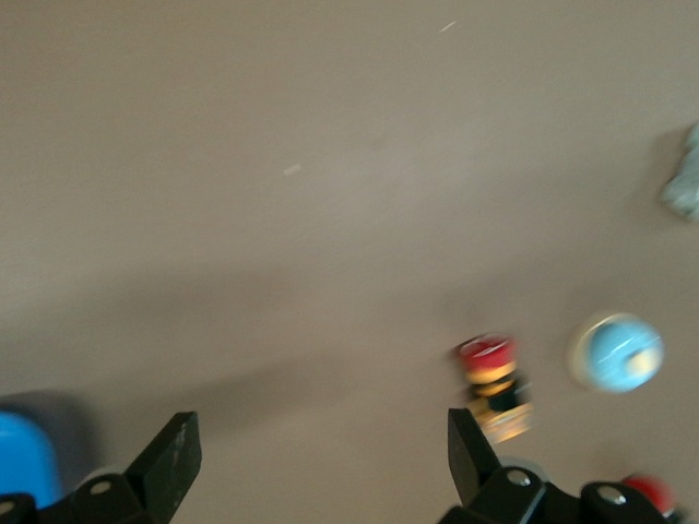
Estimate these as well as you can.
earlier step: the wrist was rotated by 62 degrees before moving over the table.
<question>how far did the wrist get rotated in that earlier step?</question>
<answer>the wrist was rotated by 62 degrees.</answer>
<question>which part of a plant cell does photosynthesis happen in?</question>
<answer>the chloroplast</answer>
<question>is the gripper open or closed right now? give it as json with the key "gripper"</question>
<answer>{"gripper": "open"}</answer>
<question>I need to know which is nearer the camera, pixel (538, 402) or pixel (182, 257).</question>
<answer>pixel (182, 257)</answer>
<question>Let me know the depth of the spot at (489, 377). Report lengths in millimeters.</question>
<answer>328 millimetres</answer>
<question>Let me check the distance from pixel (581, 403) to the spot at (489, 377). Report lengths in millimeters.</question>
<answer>115 millimetres</answer>
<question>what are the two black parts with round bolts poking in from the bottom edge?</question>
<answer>the gripper's fingers</answer>
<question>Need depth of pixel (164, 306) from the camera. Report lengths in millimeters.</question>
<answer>306 millimetres</answer>
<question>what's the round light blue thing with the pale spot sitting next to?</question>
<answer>it's next to a small object with red, yellow and black bands.</answer>
